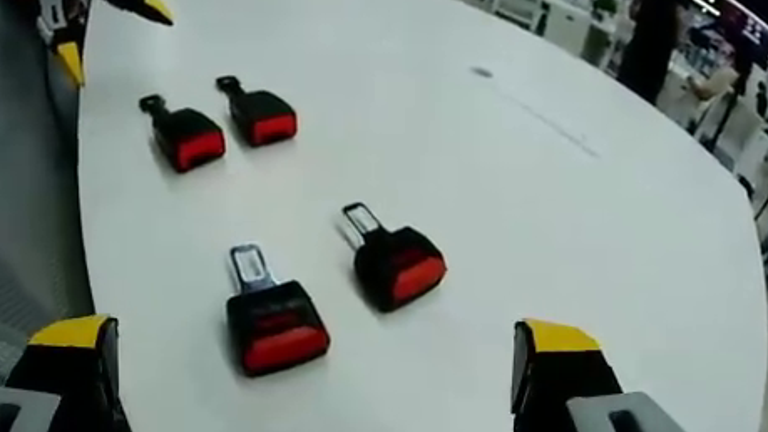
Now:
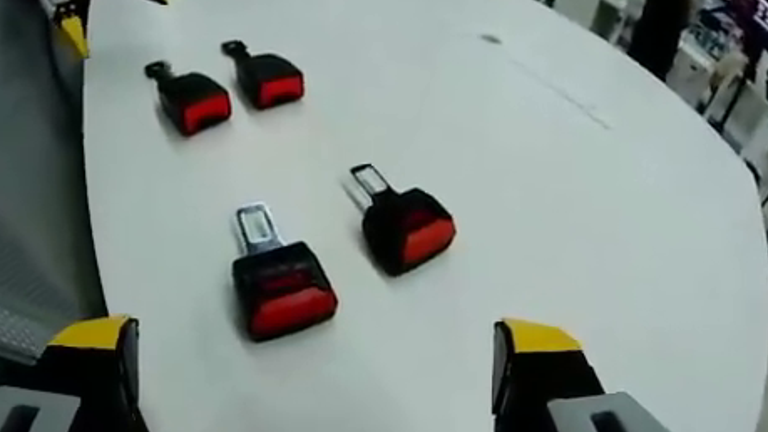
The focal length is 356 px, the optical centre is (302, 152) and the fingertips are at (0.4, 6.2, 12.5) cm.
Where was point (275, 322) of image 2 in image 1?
[268, 358]
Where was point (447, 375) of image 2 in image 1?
[440, 407]
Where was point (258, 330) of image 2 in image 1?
[252, 366]
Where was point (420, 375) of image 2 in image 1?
[413, 408]
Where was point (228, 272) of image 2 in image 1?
[222, 309]
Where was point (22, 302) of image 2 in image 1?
[20, 334]
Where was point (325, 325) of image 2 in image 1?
[318, 362]
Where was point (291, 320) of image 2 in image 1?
[285, 357]
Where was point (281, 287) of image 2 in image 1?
[274, 325]
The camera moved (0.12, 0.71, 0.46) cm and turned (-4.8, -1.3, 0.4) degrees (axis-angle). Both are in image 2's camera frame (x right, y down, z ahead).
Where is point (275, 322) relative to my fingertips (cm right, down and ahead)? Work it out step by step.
Same point in image 1: (268, 358)
Lens distortion: too large to triangulate
Depth by eye ≈ 17.3 cm
Right of the camera ≈ -1.4 cm
Down from the camera ≈ 9.0 cm
Offset = (right, down, depth) - fingertips = (-1.4, 9.0, 17.3) - (0.4, 6.2, 12.5) = (-1.8, 2.8, 4.8) cm
Would the fingertips close on that exact spot? no
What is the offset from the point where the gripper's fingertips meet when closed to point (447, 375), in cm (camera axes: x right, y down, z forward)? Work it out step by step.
Same point in image 1: (440, 407)
Lens distortion: too large to triangulate
Depth by eye ≈ 16.4 cm
Right of the camera ≈ 8.4 cm
Down from the camera ≈ 13.0 cm
Offset = (right, down, depth) - fingertips = (8.4, 13.0, 16.4) - (0.4, 6.2, 12.5) = (8.0, 6.8, 3.9) cm
Would the fingertips close on that exact spot? no
